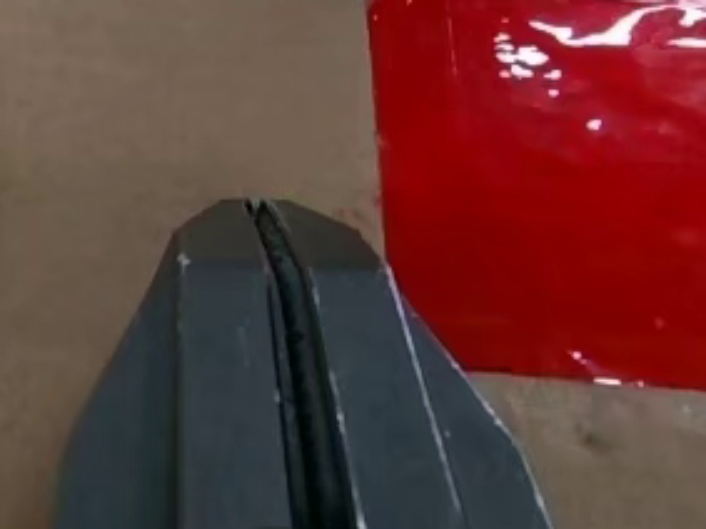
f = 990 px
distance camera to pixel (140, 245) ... 4.1 in
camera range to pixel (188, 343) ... 2.6 in
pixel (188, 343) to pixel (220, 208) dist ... 1.2 in
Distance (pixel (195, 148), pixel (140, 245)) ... 0.6 in
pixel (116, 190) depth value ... 4.2 in
